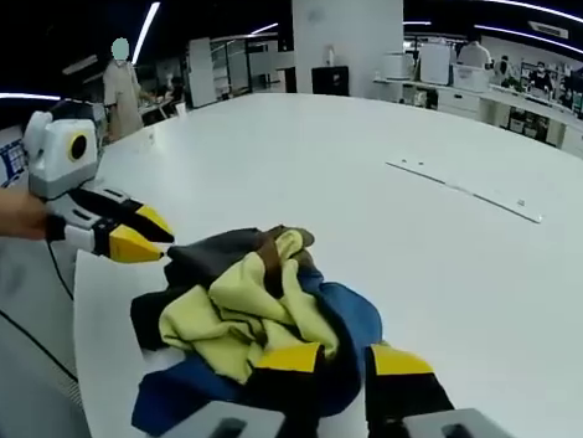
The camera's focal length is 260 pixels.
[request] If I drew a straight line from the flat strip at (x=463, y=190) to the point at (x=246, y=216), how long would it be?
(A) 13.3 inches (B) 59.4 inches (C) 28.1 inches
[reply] A
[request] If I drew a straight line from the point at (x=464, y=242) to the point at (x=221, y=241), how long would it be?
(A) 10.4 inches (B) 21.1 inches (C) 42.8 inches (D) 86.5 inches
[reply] A
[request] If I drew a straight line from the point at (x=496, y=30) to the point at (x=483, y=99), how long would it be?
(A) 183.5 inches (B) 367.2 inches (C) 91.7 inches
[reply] A
